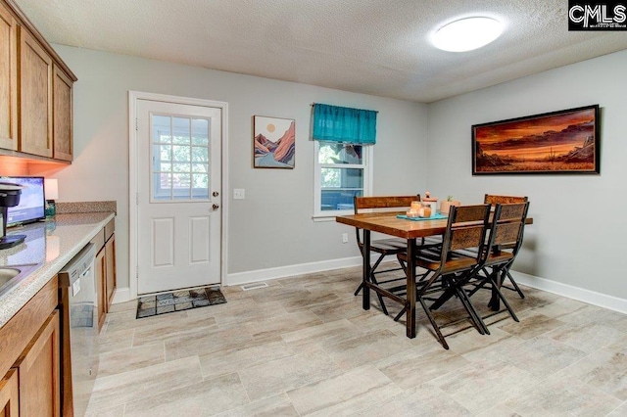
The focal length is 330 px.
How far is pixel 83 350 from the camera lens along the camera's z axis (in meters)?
1.54

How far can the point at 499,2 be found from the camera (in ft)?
7.08

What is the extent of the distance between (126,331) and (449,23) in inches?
133

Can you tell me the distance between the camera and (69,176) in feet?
9.59

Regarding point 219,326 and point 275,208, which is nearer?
point 219,326

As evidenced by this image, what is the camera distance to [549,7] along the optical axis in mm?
2221

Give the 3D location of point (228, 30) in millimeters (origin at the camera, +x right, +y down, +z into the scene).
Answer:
(-666, -1397, 2561)

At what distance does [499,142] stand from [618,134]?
1.11m

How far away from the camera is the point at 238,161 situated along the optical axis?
3.62 meters

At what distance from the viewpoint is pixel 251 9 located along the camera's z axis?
2250 millimetres

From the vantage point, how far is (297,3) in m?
2.18

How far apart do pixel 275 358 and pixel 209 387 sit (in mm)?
459

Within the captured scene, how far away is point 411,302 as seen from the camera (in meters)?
2.43

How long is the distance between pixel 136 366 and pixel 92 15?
2.45 meters

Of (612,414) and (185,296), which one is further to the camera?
(185,296)

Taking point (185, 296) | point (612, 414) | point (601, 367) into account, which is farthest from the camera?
point (185, 296)

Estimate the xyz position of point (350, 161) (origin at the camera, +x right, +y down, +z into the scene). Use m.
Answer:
(0.50, -0.65, 4.47)

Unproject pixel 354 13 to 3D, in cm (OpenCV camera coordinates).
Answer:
(29, -138, 230)

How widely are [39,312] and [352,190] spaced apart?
3.74 m

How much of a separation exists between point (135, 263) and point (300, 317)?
174 centimetres

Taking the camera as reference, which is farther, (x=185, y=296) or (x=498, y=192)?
(x=498, y=192)

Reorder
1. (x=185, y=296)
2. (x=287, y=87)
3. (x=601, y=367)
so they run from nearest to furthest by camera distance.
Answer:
(x=601, y=367) → (x=185, y=296) → (x=287, y=87)

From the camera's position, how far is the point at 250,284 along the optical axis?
367 cm
